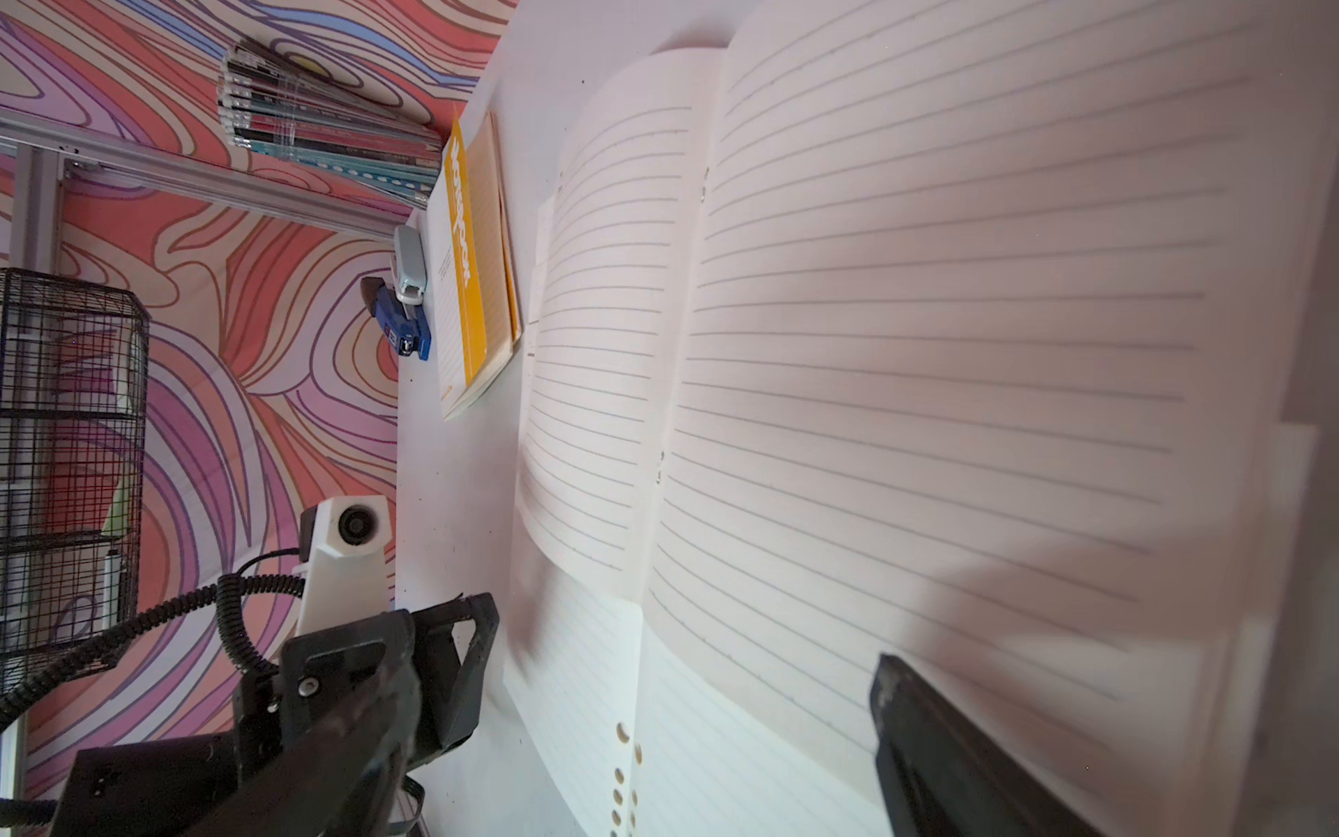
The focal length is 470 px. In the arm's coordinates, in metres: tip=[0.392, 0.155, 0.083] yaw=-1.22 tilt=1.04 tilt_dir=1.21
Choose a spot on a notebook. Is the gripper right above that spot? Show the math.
Notebook: pixel (927, 248)
Spot straight below the gripper: (830, 627)
Offset right in the image ≈ 0.034 m
Offset up in the image ≈ 0.091 m
Image right, in the arm's axes = (cos(yaw), sin(yaw)) = (cos(-1.22), sin(-1.22)) = (0.344, -0.939)
Image up, in the arm's axes = (-sin(yaw), cos(yaw)) = (0.939, 0.344)
Move = offset right * image right + offset up * image up = 0.034 * (0.344, -0.939) + 0.091 * (0.939, 0.344) = (0.097, -0.001) m
Target = tip + move = (0.392, 0.155) + (0.097, -0.001) = (0.489, 0.154) m
Length of the move = sqrt(0.097^2 + (-0.001)^2) = 0.097 m
Lined up (within 0.02 m)? 0.097 >= 0.02, so no
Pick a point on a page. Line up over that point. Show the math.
Page: pixel (634, 155)
Spot straight below the gripper: (830, 627)
Offset right in the image ≈ -0.083 m
Offset up in the image ≈ 0.177 m
Image right, in the arm's axes = (cos(yaw), sin(yaw)) = (cos(-1.22), sin(-1.22)) = (0.344, -0.939)
Image up, in the arm's axes = (-sin(yaw), cos(yaw)) = (0.939, 0.344)
Move = offset right * image right + offset up * image up = -0.083 * (0.344, -0.939) + 0.177 * (0.939, 0.344) = (0.138, 0.139) m
Target = tip + move = (0.392, 0.155) + (0.138, 0.139) = (0.530, 0.294) m
Length of the move = sqrt(0.138^2 + 0.139^2) = 0.196 m
Lined up already (within 0.02 m)? 0.196 >= 0.02, so no
